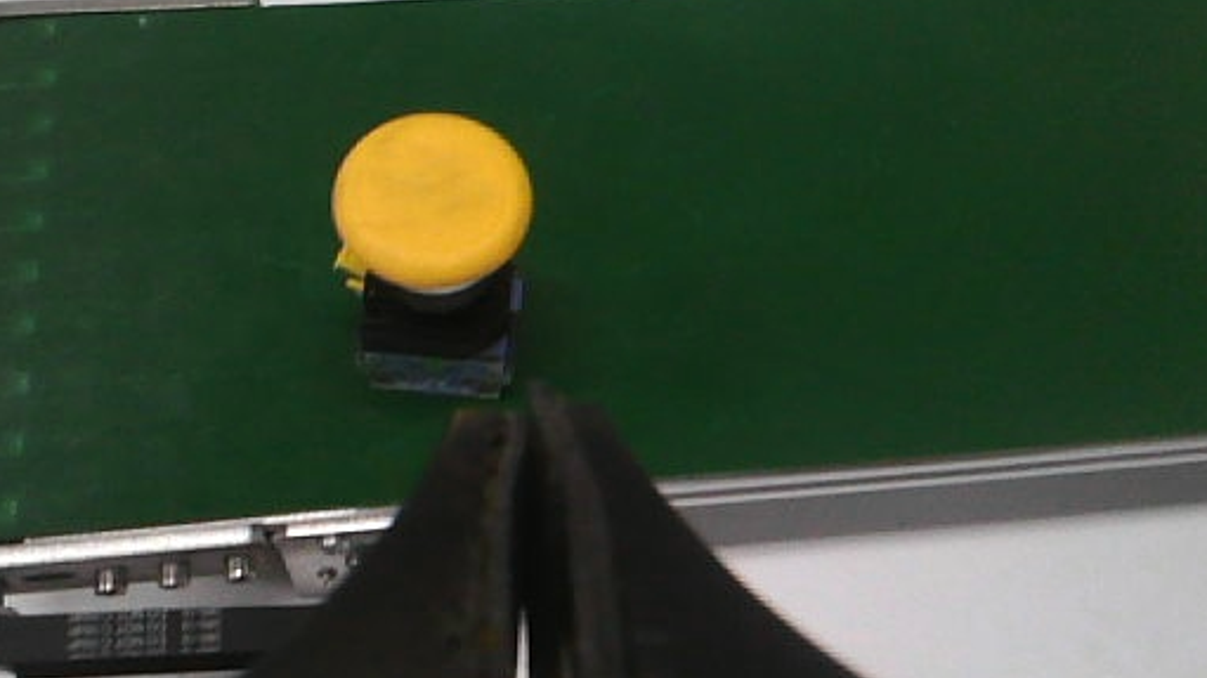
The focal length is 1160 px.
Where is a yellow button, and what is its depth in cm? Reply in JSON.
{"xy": [431, 190], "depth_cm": 23.0}
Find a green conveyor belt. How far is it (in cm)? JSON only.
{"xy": [903, 213], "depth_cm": 31.1}
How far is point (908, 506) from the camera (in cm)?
33.3
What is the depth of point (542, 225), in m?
0.304
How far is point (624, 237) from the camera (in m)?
0.304
